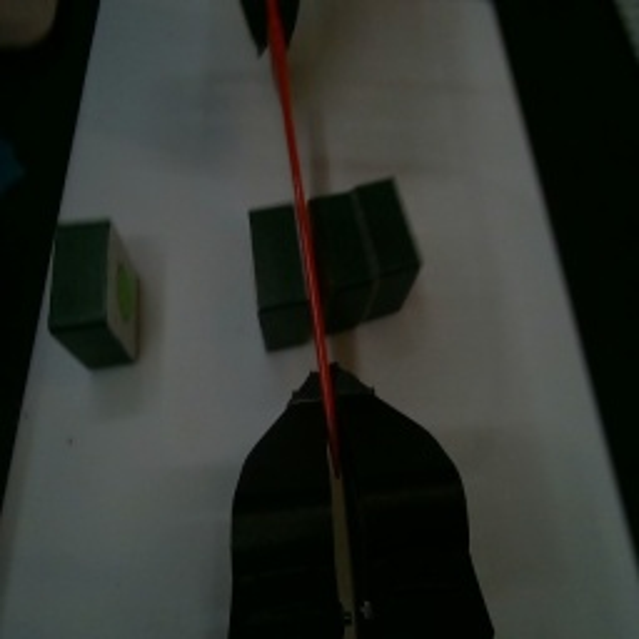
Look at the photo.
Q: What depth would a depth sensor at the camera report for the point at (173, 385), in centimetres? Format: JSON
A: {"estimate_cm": 15.5}
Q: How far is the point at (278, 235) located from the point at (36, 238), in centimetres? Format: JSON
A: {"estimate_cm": 11.4}
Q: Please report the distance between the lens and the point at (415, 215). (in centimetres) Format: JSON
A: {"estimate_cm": 18.5}
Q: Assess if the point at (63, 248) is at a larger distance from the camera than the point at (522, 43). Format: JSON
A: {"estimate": false}
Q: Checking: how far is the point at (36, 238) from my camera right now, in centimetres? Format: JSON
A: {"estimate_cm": 16.8}
